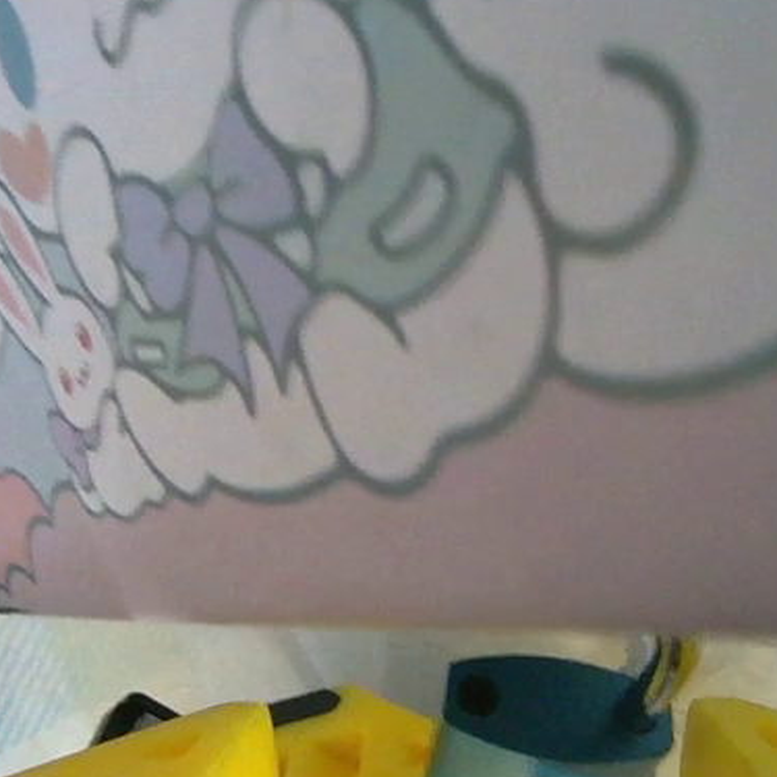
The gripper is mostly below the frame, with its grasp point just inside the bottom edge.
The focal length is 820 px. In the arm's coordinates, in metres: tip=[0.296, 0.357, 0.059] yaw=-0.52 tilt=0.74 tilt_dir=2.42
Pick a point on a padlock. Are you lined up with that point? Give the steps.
Padlock: pixel (552, 744)
Going straight down, the gripper lands at: (507, 718)
Gap right in the picture ≈ 0.006 m
Gap up in the picture ≈ -0.001 m
Picture right, in the arm's axes = (cos(yaw), sin(yaw)) = (cos(-0.52), sin(-0.52)) = (0.868, -0.497)
Picture up, in the arm's axes = (-sin(yaw), cos(yaw)) = (0.497, 0.868)
Move = gap right · picture right + gap up · picture up = 0.006 · (0.868, -0.497) + (-0.001) · (0.497, 0.868) = (0.005, -0.004) m
Target = tip + move = (0.296, 0.357) + (0.005, -0.004) = (0.301, 0.353) m
Distance to move = √(0.005² + (-0.004)²) = 0.006 m
Lined up (within 0.02 m)? 0.006 < 0.02, so yes
